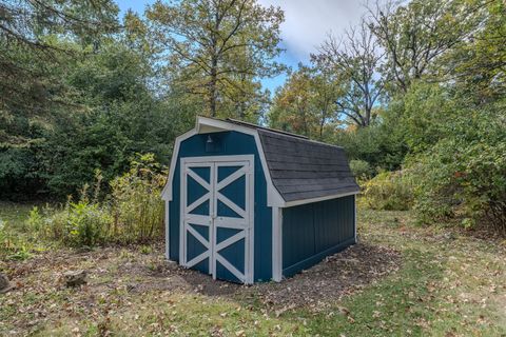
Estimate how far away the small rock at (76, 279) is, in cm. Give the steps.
Edges: (63, 278), (86, 278)
Physical span ≈ 31.8 cm
Span in the image = 86 - 63 = 23 px
Focal length ≈ 310 px
Depth = focal length · physical span / span in the image = 310 · 31.8 / 23 = 428.6 cm
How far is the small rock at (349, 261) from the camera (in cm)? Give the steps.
Edges: (339, 260), (359, 261)
Physical span ≈ 34.6 cm
Span in the image = √((359 - 339)² + (261 - 260)²) = 20 px
Depth = focal length · physical span / span in the image = 310 · 34.6 / 20 = 536.3 cm
